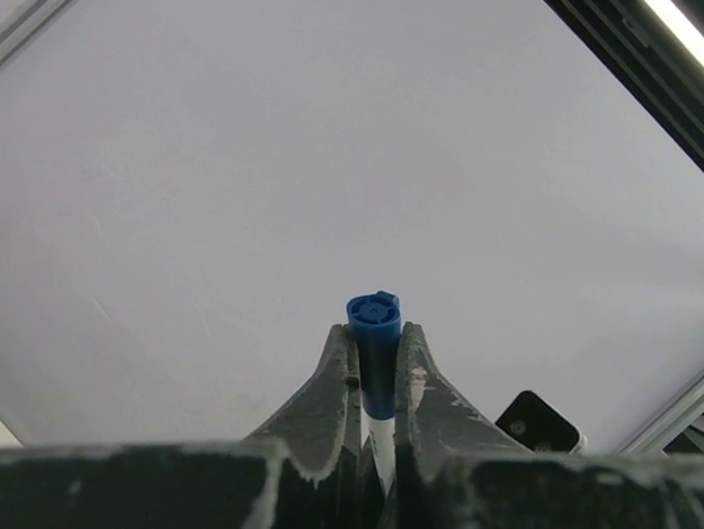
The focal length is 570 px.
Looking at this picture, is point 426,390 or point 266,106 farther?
point 266,106

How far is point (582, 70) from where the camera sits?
75.9 cm

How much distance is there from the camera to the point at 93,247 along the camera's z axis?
0.822 m

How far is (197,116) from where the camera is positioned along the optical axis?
0.808m

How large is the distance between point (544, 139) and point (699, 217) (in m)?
0.238

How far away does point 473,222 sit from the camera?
2.535 ft

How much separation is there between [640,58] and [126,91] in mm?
2323

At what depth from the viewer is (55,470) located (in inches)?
1.36

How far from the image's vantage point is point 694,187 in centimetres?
74.6

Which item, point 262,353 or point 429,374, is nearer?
point 429,374

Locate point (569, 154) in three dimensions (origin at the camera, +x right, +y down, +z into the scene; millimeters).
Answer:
(300, -152, 760)

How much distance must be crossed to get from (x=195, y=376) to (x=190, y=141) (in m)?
0.330

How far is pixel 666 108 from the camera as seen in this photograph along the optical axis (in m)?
2.500

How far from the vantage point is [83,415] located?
0.822 metres

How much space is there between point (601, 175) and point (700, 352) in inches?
11.04

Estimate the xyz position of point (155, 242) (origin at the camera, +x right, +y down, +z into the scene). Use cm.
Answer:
(-27.5, -3.1, 81.4)
